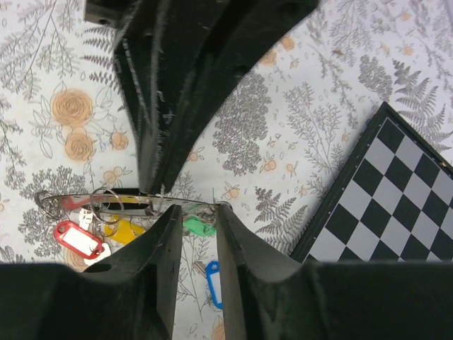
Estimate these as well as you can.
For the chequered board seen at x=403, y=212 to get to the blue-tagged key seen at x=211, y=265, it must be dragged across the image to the left.
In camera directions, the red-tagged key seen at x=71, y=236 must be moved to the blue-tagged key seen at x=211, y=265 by 5.3 inches right, 1.5 inches down and 1.3 inches forward.
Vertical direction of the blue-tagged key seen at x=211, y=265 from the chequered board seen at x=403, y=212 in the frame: down
